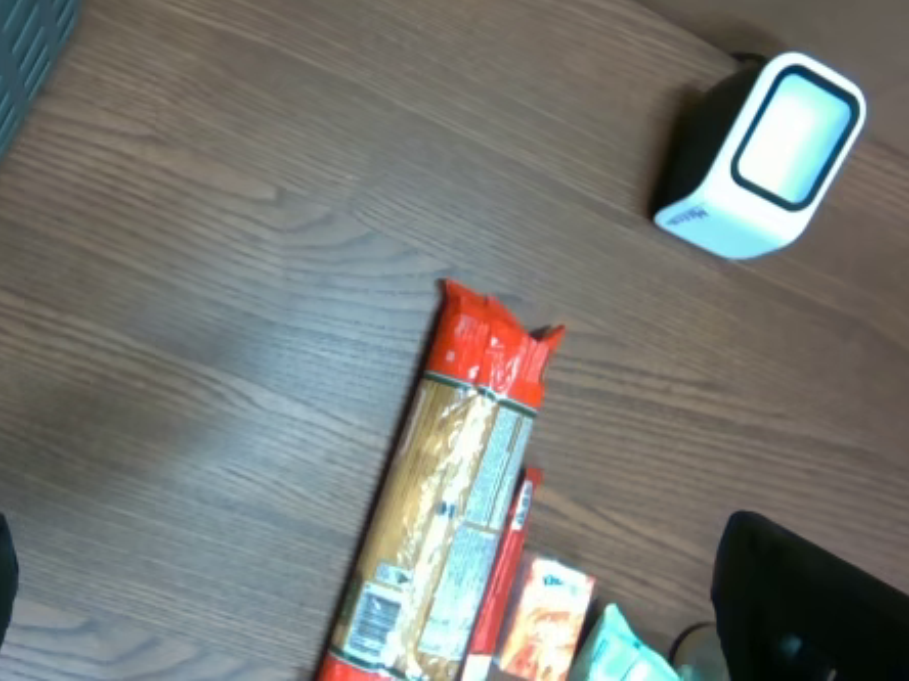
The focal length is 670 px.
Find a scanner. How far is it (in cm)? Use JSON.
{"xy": [762, 156], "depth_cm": 44.8}
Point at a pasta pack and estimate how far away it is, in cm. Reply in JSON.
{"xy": [465, 508], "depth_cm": 41.6}
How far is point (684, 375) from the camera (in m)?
0.506
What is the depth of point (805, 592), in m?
0.072
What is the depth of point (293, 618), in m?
0.418
